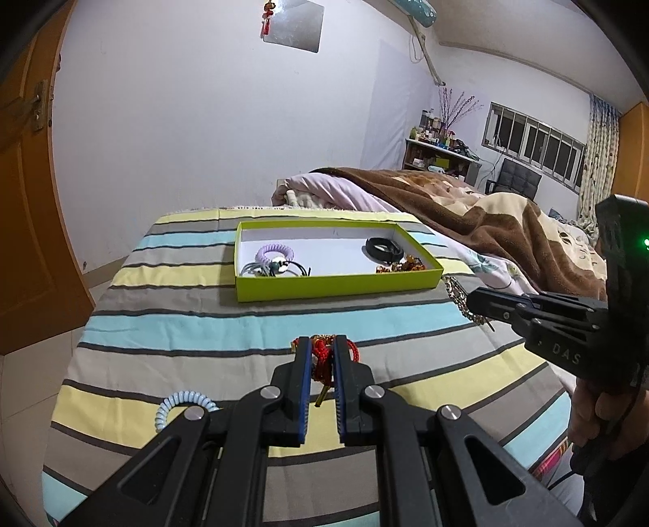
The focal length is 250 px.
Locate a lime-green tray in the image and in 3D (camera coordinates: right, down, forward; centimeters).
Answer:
(337, 285), at (1.9, 0.8, 28.6)

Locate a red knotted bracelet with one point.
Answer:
[325,358]

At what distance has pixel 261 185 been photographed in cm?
139.7

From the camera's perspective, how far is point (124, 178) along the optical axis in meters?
0.824

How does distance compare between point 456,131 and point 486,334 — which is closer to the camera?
point 486,334

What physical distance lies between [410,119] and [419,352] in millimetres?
2549

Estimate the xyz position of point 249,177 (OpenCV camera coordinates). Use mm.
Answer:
(-410, -581, 1312)

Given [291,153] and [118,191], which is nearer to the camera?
[118,191]

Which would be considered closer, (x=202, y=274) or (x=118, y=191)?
(x=202, y=274)

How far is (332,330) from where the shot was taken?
255 millimetres

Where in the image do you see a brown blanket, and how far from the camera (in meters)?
(487, 219), 0.690 meters

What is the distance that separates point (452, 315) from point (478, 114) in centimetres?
274.7

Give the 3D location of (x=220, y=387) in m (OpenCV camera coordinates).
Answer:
(-0.084, 0.091, 0.183)

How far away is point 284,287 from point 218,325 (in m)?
0.081

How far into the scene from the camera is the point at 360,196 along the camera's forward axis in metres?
0.686

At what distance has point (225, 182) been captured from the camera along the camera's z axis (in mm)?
1229

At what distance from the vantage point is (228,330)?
0.771ft

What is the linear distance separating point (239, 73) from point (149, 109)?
48.7 centimetres

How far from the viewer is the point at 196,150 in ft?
3.339

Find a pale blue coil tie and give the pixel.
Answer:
[179,407]

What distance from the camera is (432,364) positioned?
9.04 inches
